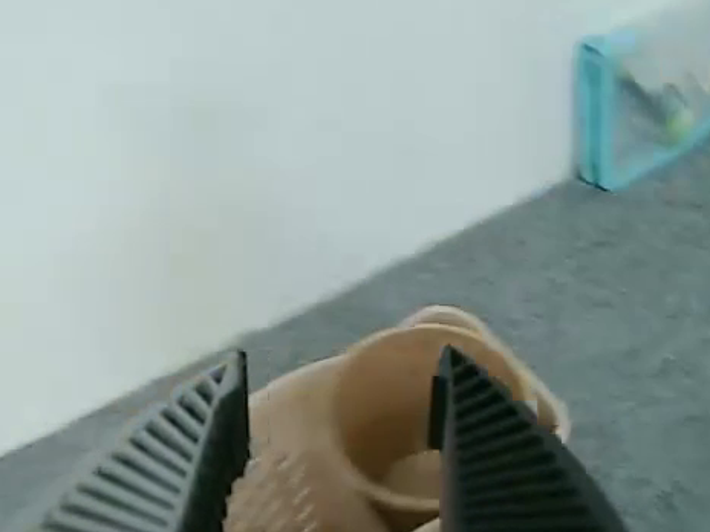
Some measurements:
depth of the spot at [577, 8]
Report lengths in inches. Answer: about 18.4 in
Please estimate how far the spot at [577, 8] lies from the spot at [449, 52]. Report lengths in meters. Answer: about 0.100 m
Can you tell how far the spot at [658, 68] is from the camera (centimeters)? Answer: about 50.6 cm
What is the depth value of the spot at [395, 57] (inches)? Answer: about 16.6 in
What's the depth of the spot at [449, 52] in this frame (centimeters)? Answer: about 43.8 cm
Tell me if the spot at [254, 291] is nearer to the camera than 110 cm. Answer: yes
